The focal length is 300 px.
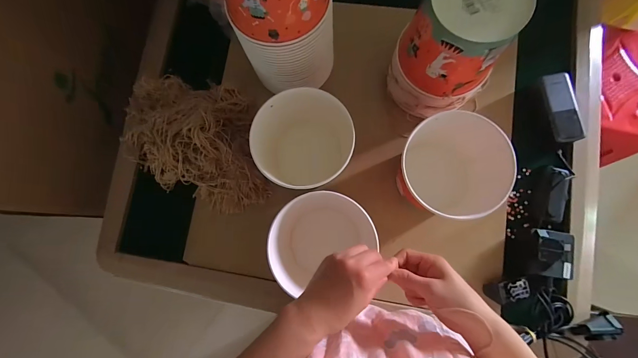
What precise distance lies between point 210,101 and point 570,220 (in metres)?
0.70

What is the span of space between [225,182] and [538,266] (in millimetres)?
570

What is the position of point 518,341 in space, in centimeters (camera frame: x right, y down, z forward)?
(21.5, 17.6, 32.5)

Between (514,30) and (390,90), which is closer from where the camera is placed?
(514,30)

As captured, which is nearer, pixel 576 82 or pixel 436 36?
pixel 436 36

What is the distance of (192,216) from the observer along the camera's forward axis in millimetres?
580

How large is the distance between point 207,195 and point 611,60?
3.458ft

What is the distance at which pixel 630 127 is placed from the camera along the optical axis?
0.73 m

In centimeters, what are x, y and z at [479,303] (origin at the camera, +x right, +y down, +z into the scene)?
(18.1, 14.1, 34.0)

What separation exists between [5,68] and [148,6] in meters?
0.34

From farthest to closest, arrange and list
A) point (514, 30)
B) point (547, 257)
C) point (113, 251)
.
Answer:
point (113, 251) > point (547, 257) > point (514, 30)

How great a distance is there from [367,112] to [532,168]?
0.35 m

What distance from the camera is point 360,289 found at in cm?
31.3

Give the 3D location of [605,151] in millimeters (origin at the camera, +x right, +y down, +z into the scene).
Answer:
(774, -74, 819)

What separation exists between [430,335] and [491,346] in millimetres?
75

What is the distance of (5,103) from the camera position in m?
0.56

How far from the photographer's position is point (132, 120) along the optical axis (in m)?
0.60

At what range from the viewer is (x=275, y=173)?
1.929 ft

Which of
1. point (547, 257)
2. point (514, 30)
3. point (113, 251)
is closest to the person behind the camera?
point (514, 30)

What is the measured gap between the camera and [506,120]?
0.58 m

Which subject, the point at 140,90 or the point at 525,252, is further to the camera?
the point at 140,90

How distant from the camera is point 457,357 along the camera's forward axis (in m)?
0.32

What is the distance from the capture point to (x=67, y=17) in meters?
0.62
